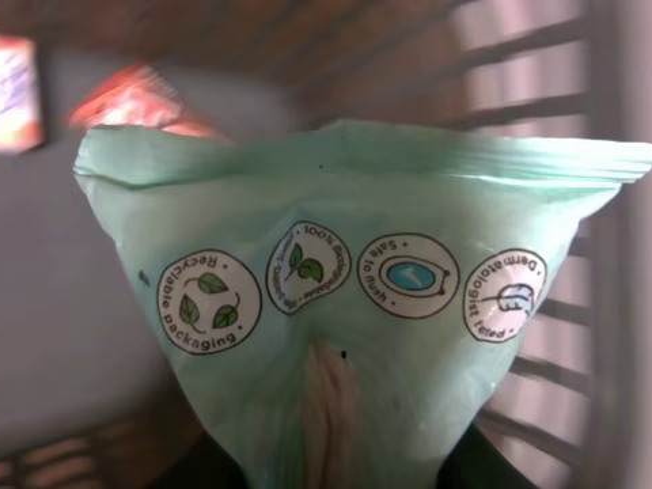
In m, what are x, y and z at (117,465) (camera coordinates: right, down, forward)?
(-0.118, 0.125, 0.250)

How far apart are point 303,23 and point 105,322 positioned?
0.748ft

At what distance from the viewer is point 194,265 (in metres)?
0.075

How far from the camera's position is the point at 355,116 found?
0.325 m

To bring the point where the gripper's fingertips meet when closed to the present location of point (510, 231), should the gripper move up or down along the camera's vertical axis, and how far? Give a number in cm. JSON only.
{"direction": "up", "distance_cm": 3.6}

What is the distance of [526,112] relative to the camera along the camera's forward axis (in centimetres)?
24.6

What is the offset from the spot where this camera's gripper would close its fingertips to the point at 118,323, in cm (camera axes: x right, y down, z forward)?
(-13.8, 1.9, 19.8)

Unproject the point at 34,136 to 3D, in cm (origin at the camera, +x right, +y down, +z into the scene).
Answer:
(-16.6, -6.1, 25.1)

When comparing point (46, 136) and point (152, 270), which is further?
point (46, 136)

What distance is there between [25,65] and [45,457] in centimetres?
21.9

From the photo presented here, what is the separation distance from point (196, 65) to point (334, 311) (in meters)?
0.284

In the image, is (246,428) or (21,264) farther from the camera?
(21,264)

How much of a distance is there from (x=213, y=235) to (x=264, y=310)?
0.052 ft

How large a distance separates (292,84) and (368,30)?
86mm

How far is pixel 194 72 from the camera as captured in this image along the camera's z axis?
0.316 m

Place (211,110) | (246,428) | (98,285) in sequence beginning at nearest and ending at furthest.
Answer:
(246,428)
(98,285)
(211,110)

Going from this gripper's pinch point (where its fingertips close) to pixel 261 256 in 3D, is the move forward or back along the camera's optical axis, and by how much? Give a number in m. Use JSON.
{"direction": "back", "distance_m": 0.019}

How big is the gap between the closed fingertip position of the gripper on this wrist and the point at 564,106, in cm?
22.1

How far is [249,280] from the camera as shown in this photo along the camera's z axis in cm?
7.4

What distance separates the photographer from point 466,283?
72 mm

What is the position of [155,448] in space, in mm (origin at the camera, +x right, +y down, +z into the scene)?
(-102, 123, 264)

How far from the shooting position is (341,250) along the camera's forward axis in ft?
0.253

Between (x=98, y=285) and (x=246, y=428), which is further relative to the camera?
(x=98, y=285)

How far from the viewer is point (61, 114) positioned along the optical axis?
0.276 metres

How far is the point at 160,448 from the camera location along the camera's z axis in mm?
264

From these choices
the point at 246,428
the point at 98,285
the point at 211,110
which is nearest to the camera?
the point at 246,428

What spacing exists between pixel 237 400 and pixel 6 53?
26.2 cm
